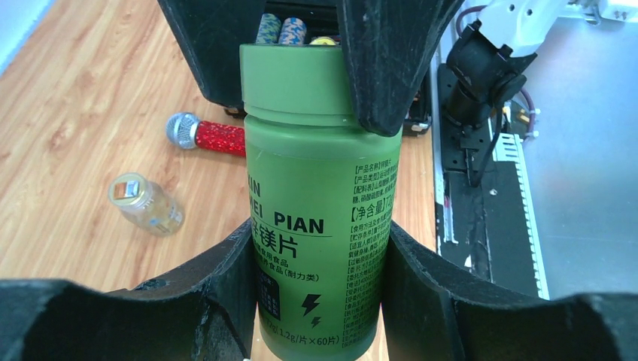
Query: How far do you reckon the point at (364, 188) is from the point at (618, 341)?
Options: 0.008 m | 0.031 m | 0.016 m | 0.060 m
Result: 0.060 m
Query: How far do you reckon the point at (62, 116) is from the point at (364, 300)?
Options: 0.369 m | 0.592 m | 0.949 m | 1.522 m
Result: 0.592 m
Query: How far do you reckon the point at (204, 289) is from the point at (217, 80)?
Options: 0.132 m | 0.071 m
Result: 0.071 m
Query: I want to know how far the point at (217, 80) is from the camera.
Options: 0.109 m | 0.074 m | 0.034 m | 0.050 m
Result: 0.109 m
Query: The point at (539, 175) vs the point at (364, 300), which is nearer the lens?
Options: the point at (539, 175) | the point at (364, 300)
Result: the point at (364, 300)
